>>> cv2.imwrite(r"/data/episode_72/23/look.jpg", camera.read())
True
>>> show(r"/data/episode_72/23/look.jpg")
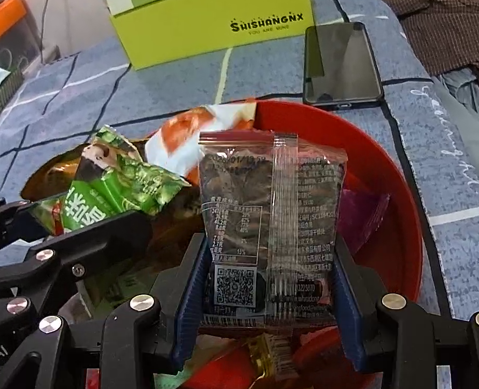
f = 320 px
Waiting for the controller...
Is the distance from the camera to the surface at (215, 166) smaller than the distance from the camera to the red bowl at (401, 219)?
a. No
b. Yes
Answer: b.
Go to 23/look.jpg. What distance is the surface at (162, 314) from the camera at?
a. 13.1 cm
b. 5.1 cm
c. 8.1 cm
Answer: c.
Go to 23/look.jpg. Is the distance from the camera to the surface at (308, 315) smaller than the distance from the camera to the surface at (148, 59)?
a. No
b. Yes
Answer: b.
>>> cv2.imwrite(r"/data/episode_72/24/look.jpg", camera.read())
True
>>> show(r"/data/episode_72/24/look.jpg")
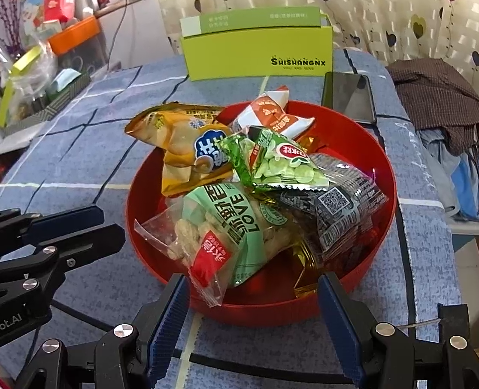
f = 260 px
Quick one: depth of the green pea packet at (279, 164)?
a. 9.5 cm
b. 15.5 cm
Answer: b.
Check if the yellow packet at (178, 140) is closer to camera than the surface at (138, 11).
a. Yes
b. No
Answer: a.
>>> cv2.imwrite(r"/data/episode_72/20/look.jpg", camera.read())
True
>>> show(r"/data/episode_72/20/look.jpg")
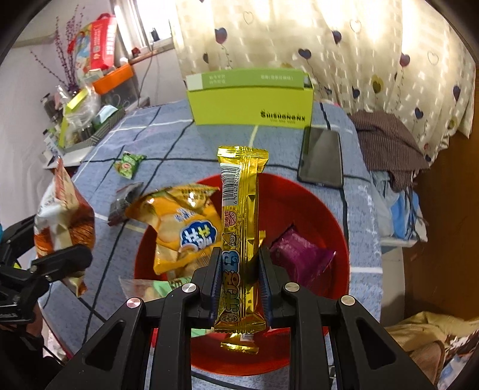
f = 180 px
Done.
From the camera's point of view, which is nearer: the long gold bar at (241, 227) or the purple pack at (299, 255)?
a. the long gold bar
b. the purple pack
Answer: a.
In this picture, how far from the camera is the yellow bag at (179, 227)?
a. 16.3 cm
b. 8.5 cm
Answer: a.
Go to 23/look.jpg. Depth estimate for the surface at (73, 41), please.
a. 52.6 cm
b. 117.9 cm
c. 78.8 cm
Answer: c.
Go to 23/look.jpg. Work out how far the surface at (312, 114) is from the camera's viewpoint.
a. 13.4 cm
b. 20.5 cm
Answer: b.
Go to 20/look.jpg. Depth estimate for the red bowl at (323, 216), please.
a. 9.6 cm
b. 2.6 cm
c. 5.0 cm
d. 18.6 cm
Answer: d.
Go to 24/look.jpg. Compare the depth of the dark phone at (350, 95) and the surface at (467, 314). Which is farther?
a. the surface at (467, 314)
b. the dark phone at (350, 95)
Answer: b.
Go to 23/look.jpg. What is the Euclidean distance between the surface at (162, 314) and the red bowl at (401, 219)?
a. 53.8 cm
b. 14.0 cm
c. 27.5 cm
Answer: b.
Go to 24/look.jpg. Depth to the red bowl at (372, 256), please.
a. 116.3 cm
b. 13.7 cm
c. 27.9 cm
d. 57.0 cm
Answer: b.
